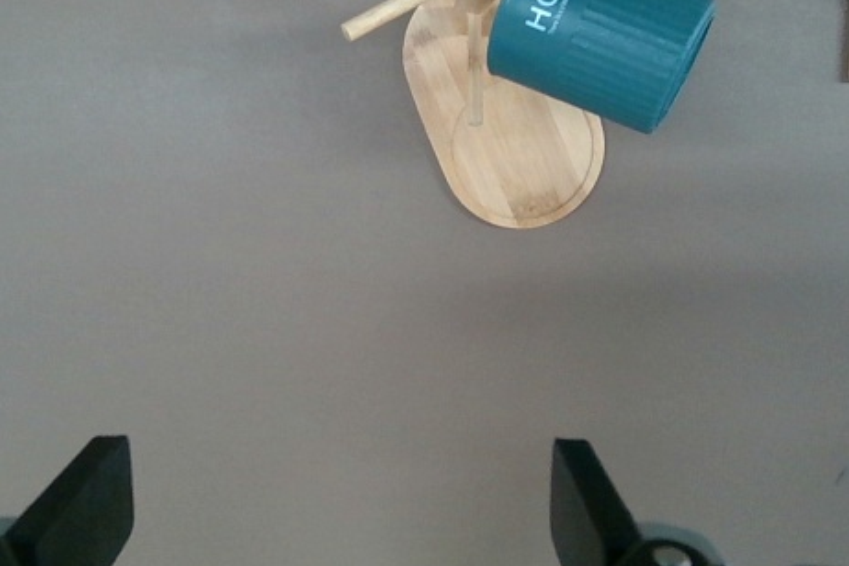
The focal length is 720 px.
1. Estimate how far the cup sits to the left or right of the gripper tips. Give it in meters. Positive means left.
-0.116
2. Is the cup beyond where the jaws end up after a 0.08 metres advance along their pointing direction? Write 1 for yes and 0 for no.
1
